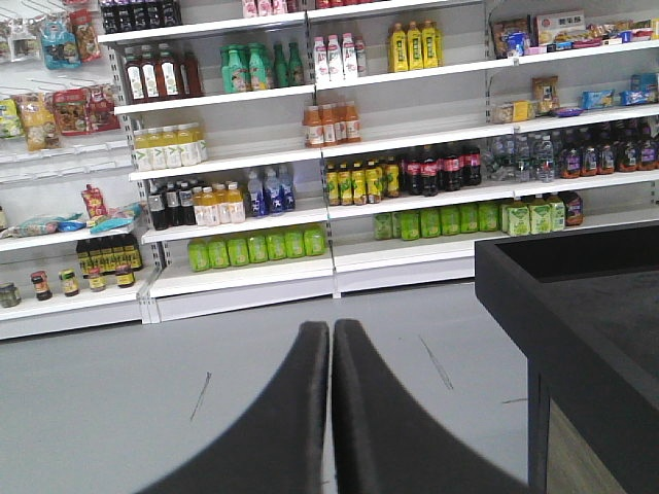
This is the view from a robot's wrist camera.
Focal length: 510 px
In camera coordinates, the spot at (167, 18) has a depth of 2.17 m.
As the crow flies, the spot at (291, 18) to the spot at (580, 410) is 2.04 m.
From the camera's viewpoint, the farther of the spot at (638, 374) and the spot at (183, 48) is the spot at (183, 48).
From the look of it, the spot at (310, 257) is 2.57 m from the camera.
From the lens, the spot at (430, 159) is about 2.46 m away.
